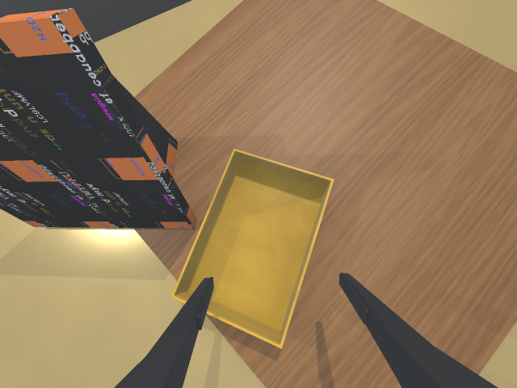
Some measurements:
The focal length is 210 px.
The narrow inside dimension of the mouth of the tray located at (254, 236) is 3.4 in.
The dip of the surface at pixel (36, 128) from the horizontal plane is 66°.
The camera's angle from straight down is 15°.
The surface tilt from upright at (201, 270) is 90°.
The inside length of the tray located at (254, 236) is 5.0 in.
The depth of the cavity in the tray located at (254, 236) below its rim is 0.9 in.
